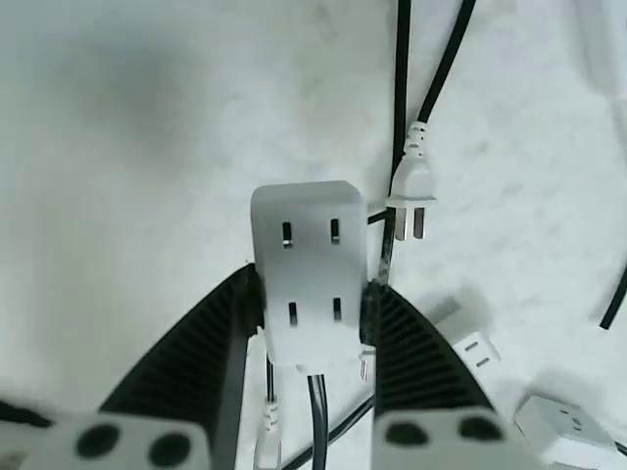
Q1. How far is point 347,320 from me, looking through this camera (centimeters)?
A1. 13

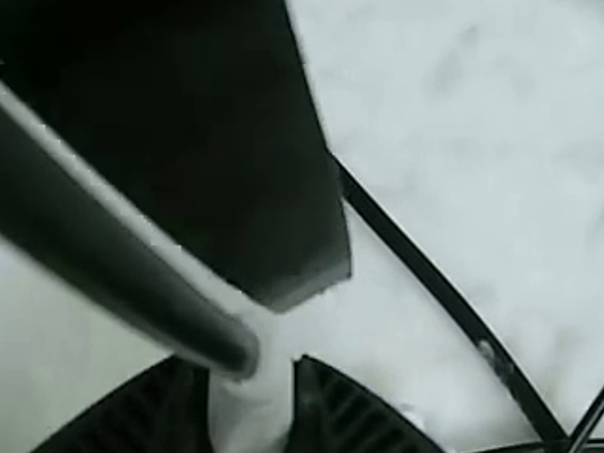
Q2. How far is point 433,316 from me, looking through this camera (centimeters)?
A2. 21

